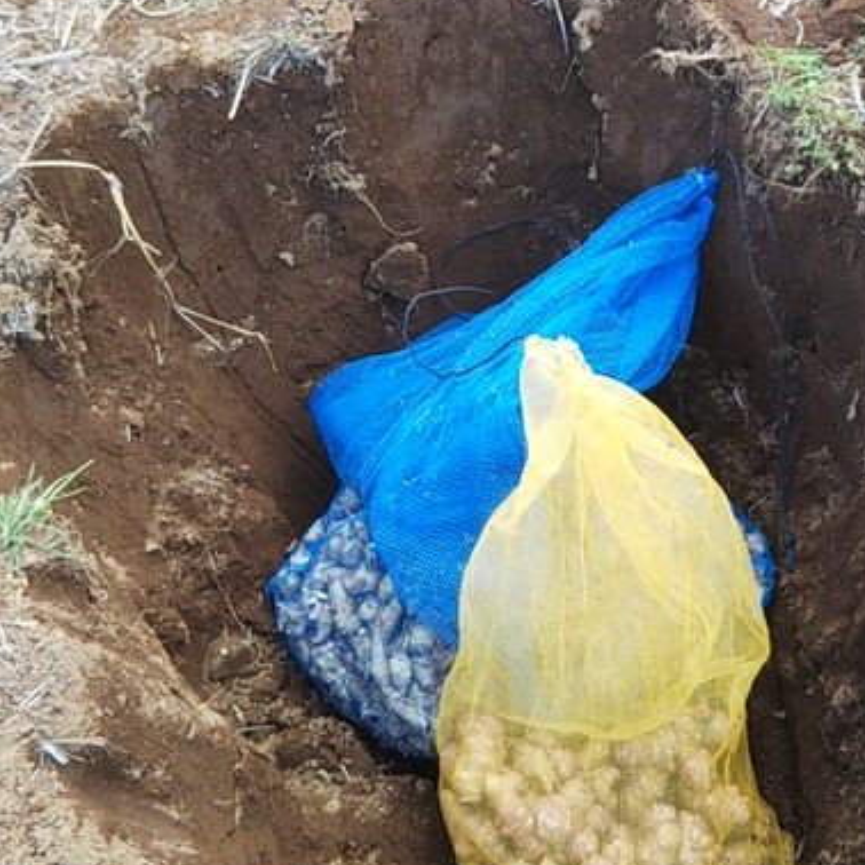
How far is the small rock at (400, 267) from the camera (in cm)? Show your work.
Endpoints: (363, 281), (430, 281)
Real size ≈ 14.3 cm
Apparent size = 430 - 363 = 67 px
Focal length ≈ 1520 px
Depth = focal length × real size / apparent size = 1520 × 14.3 / 67 = 324.4 cm
